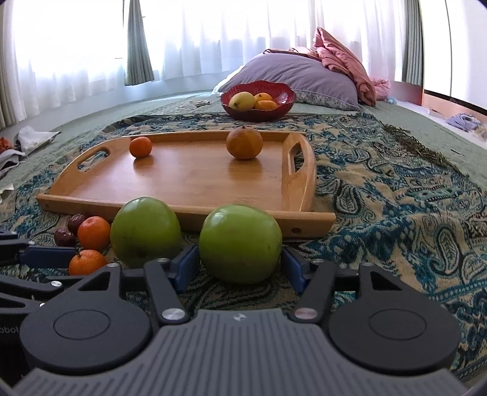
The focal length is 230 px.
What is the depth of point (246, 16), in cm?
131.0
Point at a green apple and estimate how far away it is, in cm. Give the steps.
Position in the image: (240, 238)
Edges: (199, 237), (280, 251)
Size in the image = √((280 − 199)² + (251 − 237)²) = 82 px
Real size ≈ 4.7 cm
Depth = focal length × real size ÷ size in the image = 230 × 4.7 ÷ 82 = 13.2 cm
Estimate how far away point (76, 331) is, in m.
0.04
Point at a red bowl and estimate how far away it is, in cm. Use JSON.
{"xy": [283, 95], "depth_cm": 62.5}
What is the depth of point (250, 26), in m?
1.35
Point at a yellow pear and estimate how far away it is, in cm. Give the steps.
Position in the image: (242, 100)
Edges: (229, 101), (255, 101)
Size in the image = 255 − 229 = 26 px
Real size ≈ 7.0 cm
Depth = focal length × real size ÷ size in the image = 230 × 7.0 ÷ 26 = 61.9 cm
